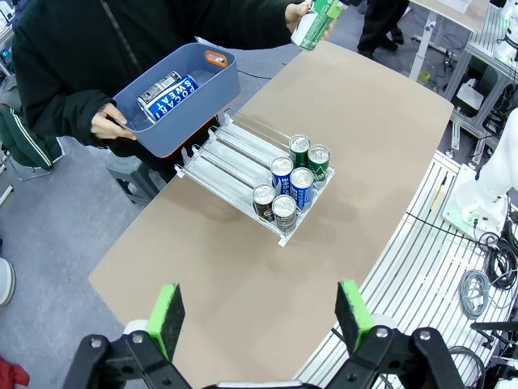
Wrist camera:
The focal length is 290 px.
Input: Scanning the photo from its right edge to its left, does the centre come after or before the blue can at (176, 92)?
(1) before
(2) after
Output: 1
Input: If the dark can at (263, 194) is handed over to where the blue can at (176, 92) sits, which way does it travel in the image, left or right?
(1) left
(2) right
Output: 1
